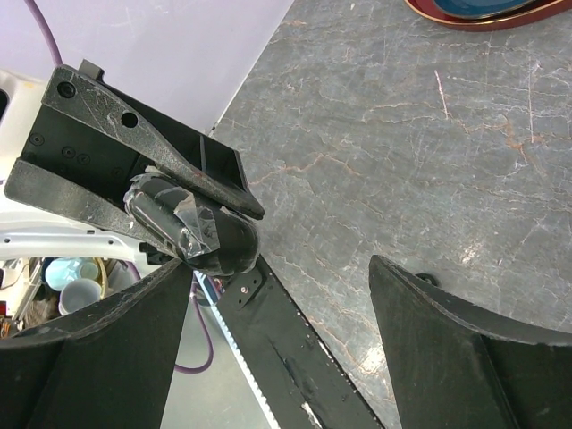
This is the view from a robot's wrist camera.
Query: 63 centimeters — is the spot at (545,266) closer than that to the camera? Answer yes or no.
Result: Yes
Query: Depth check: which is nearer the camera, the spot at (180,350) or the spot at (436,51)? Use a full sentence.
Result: Between the spot at (180,350) and the spot at (436,51), the one more in the foreground is the spot at (436,51).
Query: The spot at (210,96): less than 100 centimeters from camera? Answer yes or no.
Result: Yes
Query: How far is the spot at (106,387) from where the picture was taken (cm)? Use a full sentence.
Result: The range from the camera to the spot at (106,387) is 7.8 centimeters.
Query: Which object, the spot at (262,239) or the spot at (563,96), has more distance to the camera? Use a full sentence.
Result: In this photo, of the spot at (262,239) and the spot at (563,96), the more distant one is the spot at (262,239).
